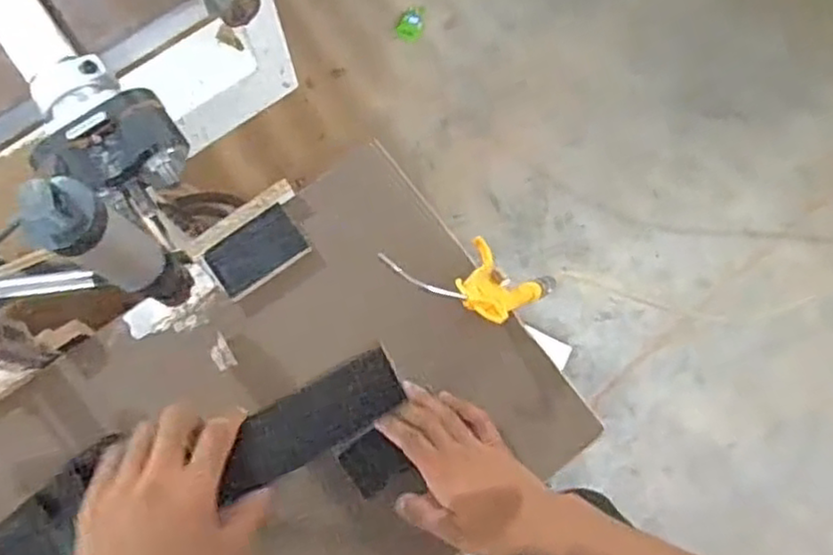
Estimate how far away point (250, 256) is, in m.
0.72
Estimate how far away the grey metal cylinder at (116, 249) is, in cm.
54.3
